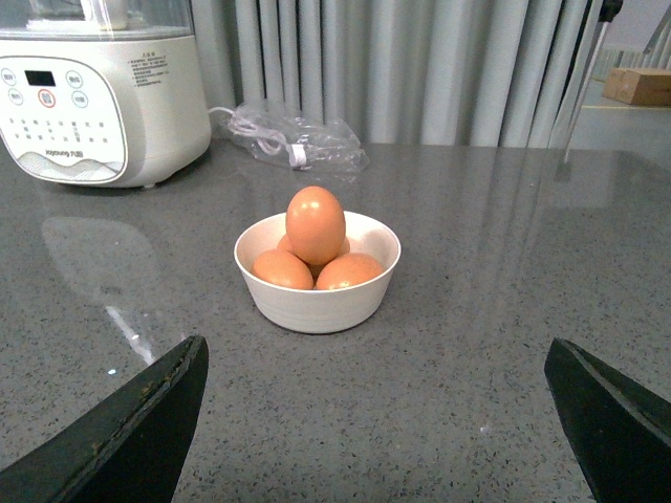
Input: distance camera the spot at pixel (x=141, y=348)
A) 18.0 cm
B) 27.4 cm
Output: B
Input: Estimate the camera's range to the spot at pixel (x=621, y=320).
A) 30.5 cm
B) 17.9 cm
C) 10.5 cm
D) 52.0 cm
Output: A
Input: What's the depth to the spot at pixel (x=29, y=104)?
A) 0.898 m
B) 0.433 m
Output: B
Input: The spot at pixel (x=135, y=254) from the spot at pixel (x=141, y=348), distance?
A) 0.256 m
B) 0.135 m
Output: B
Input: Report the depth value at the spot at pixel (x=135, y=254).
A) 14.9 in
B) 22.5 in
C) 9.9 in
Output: A
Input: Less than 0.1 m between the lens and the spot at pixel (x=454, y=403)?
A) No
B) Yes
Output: A
